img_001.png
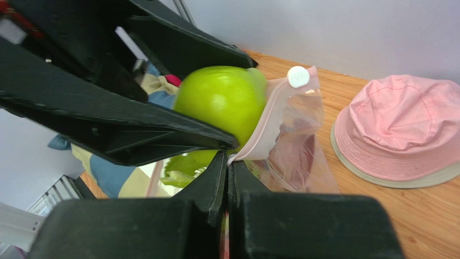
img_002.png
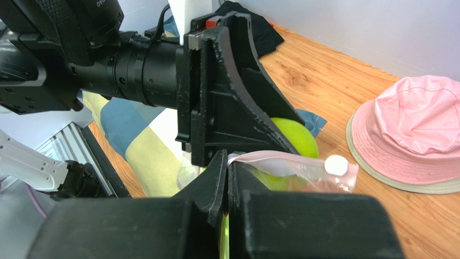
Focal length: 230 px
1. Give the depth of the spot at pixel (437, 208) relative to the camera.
~43.8 cm
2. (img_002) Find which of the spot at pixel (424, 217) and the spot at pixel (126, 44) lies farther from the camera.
The spot at pixel (424, 217)
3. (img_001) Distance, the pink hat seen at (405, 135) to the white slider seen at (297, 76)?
~39.3 cm
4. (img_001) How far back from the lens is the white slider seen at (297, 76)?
~14.7 cm
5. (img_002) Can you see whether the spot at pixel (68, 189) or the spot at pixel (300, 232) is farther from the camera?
The spot at pixel (68, 189)
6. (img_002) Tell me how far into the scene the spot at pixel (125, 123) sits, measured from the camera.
~54.6 cm
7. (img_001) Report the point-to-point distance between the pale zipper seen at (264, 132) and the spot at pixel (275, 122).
~1.2 cm
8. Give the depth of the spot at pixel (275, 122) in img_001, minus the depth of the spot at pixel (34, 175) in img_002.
-31.3 cm
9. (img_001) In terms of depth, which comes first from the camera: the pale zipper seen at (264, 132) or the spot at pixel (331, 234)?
The spot at pixel (331, 234)
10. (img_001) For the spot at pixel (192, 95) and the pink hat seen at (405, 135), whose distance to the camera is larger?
The pink hat seen at (405, 135)
